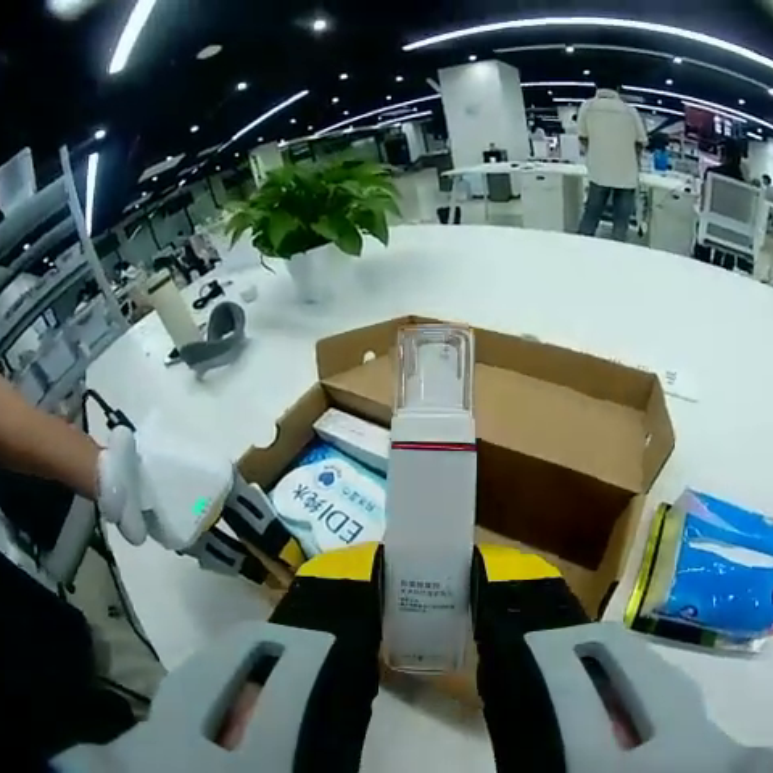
Q: Please state where the white pump bottle is relative to the camera as three numbers (x, y, z) in millimetres, using axes x right, y down, z forward.
A: [3, 37, 99]
Q: in camera coordinates (x right, y down, z forward), what is the position of the potted plant? use millimetres.
A: [-196, -348, 556]
